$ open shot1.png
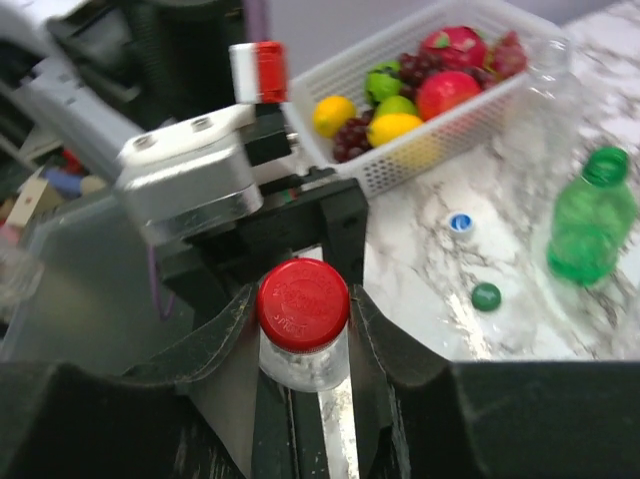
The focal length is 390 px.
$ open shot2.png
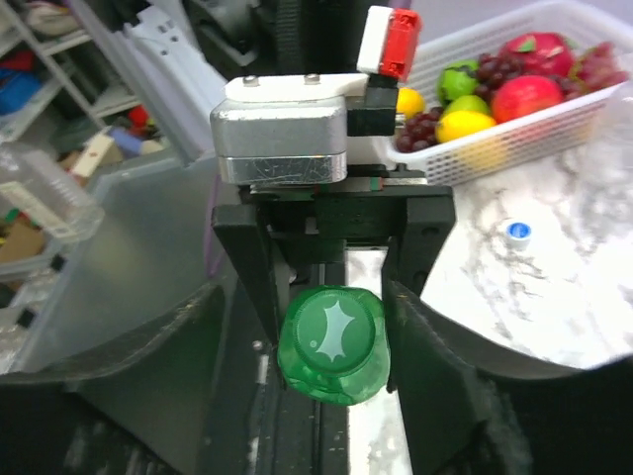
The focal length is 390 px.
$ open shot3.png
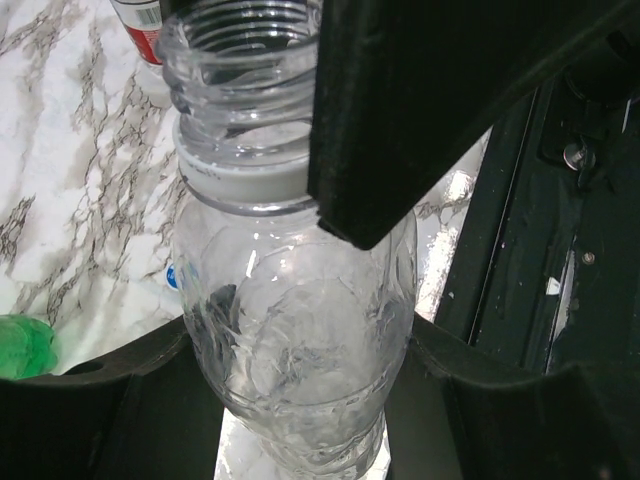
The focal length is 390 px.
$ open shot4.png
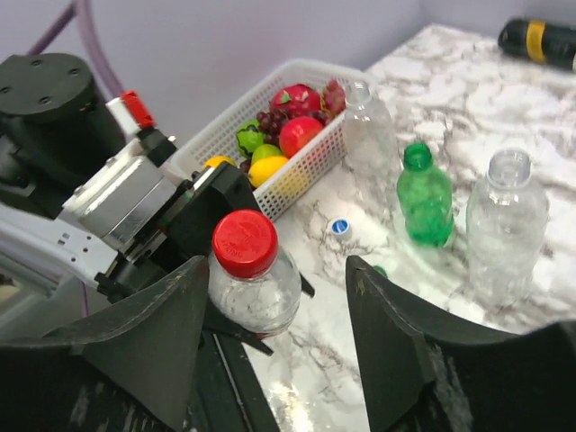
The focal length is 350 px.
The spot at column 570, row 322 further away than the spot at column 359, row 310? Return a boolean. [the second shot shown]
True

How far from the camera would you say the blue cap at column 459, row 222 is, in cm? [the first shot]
47.7 centimetres

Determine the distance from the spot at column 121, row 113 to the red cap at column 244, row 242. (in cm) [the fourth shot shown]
8.5 centimetres

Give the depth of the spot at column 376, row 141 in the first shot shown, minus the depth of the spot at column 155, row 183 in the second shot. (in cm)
-31.7 centimetres

